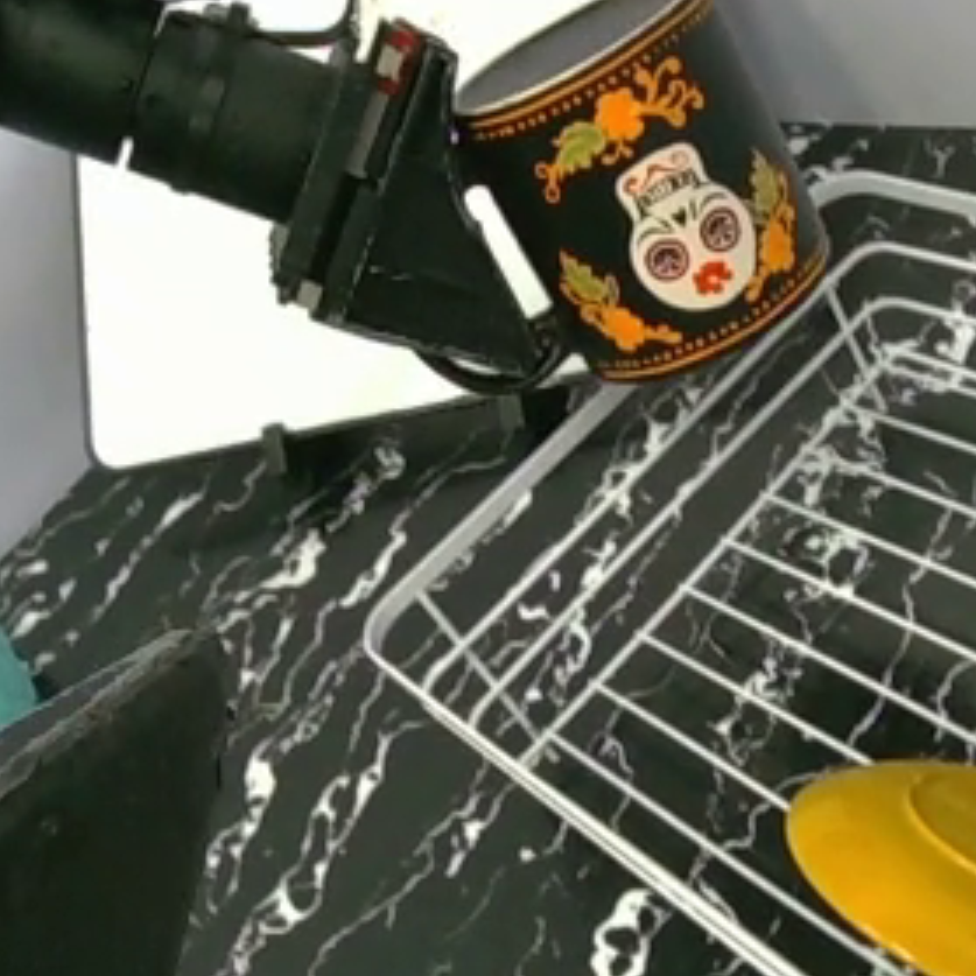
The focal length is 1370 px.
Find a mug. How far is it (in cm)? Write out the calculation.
Position in the image: (620, 138)
Edges: (559, 24), (723, 352)
Apparent span = sqrt((723 - 559)^2 + (352 - 24)^2) = 367 px
Real span ≈ 12.3 cm
Depth = focal length * real span / apparent span = 1370 * 12.3 / 367 = 45.9 cm
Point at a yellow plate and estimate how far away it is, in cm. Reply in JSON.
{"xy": [907, 841], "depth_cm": 38.2}
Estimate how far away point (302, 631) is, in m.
0.713
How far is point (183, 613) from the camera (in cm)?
76.1
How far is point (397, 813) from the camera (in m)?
0.607
